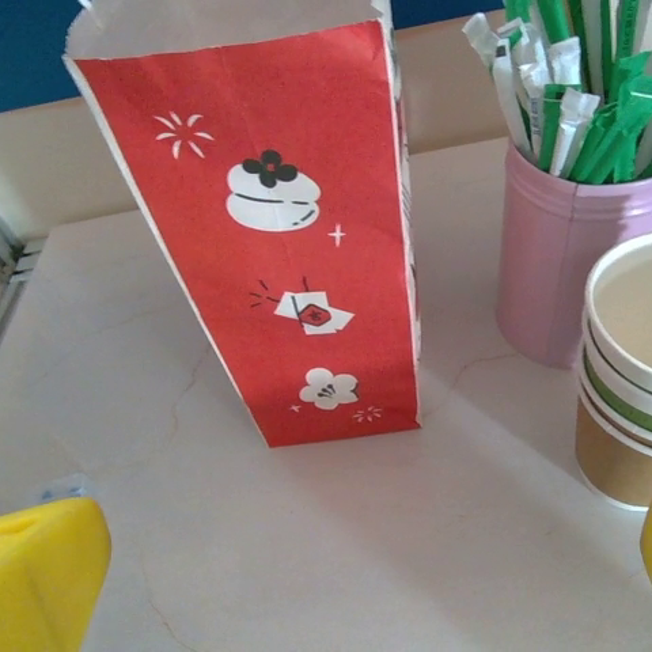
Q: Which way is the red paper bag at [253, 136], left or right of the gripper jaws? Answer in a sentence.
A: From the hand's current position, the red paper bag is to the left.
Q: Advance the TCP 0.21 m along its approach direction: would it remain short of the red paper bag? Answer yes or no.
A: no
Q: As seen by the hand camera, should the hand move up or down to line up on the red paper bag? Answer in a sentence.
A: To face the red paper bag head-on, the arm should shift in its camera frame up.
